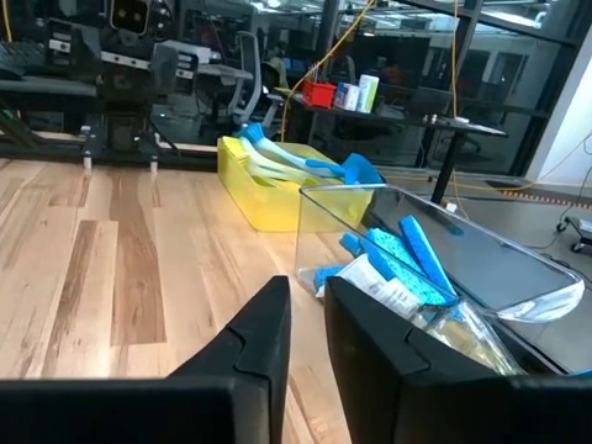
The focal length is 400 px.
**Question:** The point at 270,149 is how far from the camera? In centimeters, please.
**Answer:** 68.3 cm

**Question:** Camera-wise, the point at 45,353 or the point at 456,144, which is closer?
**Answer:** The point at 45,353

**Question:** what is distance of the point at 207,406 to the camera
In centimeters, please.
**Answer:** 3.4 cm

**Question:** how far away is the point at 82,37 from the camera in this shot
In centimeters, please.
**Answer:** 45.5 cm

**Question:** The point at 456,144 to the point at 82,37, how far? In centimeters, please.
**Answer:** 318.8 cm

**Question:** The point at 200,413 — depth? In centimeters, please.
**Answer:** 3.4 cm

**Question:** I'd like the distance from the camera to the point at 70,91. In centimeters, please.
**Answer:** 91.6 cm

